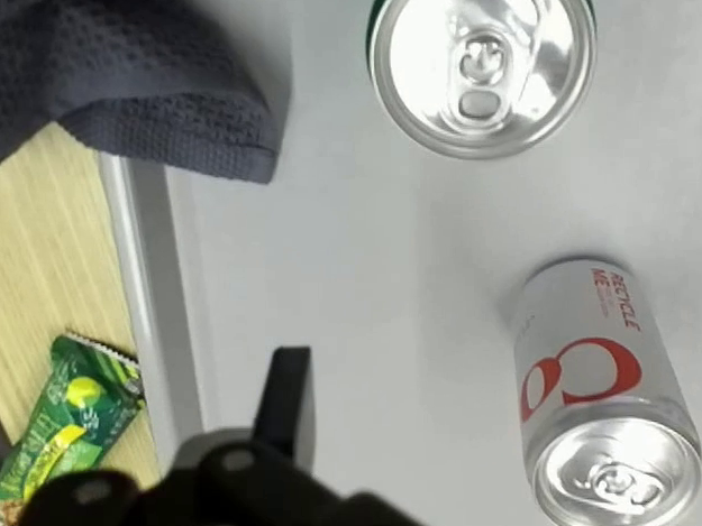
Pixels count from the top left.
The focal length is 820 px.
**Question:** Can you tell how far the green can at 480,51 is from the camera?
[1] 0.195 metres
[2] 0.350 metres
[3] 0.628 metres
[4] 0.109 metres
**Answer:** 1

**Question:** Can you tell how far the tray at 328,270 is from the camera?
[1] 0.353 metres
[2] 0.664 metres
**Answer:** 1

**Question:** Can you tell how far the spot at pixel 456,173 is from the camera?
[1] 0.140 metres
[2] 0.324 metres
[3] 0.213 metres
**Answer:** 2

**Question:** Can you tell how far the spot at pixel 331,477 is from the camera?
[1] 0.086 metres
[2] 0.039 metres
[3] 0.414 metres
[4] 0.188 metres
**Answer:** 3

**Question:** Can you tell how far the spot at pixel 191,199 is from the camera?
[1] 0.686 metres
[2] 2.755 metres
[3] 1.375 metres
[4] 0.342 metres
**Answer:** 4

